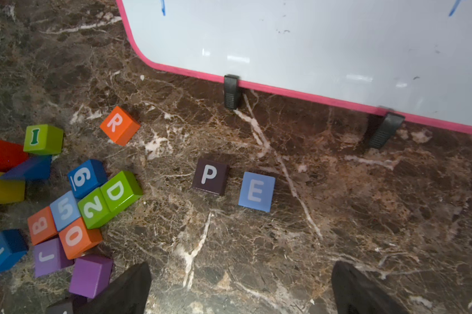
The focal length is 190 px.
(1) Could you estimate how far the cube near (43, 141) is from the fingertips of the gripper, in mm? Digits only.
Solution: 262
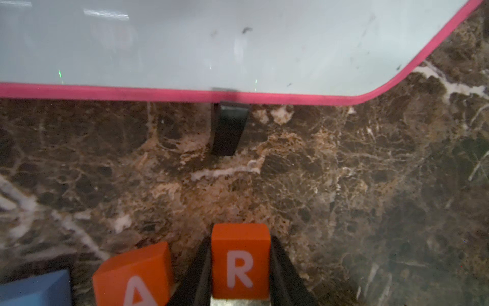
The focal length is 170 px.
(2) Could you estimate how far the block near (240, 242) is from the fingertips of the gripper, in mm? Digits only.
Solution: 14
